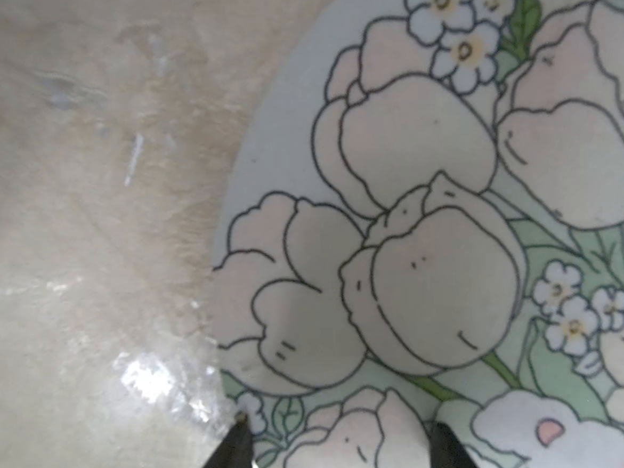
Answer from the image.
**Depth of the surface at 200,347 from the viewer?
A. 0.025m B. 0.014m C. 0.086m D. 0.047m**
C. 0.086m

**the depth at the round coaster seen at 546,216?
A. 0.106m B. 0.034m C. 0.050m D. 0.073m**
D. 0.073m

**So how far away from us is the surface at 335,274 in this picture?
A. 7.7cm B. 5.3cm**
A. 7.7cm

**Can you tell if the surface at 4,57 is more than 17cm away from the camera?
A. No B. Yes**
A. No

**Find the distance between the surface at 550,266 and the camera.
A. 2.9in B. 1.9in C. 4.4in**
A. 2.9in

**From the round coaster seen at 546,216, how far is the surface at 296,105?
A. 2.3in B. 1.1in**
A. 2.3in

